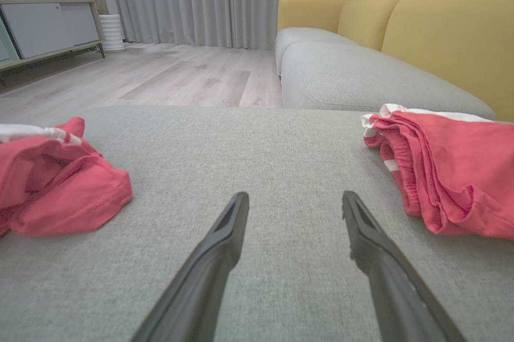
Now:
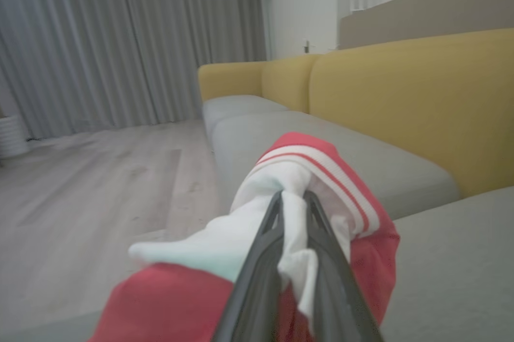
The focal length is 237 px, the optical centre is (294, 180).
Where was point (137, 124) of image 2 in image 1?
[214, 44]
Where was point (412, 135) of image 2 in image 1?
[473, 77]
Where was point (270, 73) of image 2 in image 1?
[350, 9]
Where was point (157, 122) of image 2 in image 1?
[231, 46]
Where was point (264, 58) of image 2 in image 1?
out of view
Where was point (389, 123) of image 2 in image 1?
[455, 64]
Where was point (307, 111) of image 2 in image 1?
[379, 48]
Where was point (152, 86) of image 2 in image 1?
[233, 8]
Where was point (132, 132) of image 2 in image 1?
[209, 51]
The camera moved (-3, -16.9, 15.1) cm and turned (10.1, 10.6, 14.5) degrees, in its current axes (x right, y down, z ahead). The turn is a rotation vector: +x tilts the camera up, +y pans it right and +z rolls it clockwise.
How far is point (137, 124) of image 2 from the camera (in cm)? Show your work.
Match in image 1: (214, 44)
Lens distortion: small
Without the rotation = (214, 44) rotated by (-10.1, -10.6, -14.5) degrees = (142, 114)
Shift in y = 114 - 124 = -10 px
Pixels from centre = 114 - 180 = -66 px
Depth = (focal length · move down - pixels from centre · move ahead) / shift = (237 · (-16.9) - (-66) · 15.1) / (-10) = (-4005.3 - (-996.6)) / (-10) = -3008.7 / (-10) = 300.9 cm
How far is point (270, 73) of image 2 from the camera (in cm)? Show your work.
Match in image 1: (350, 9)
Lens distortion: small
Without the rotation = (350, 9) rotated by (-10.1, -10.6, -14.5) degrees = (268, 65)
Shift in y = 65 - 73 = -8 px, too small to triangulate
Depth by eye ≈ 212.3 cm
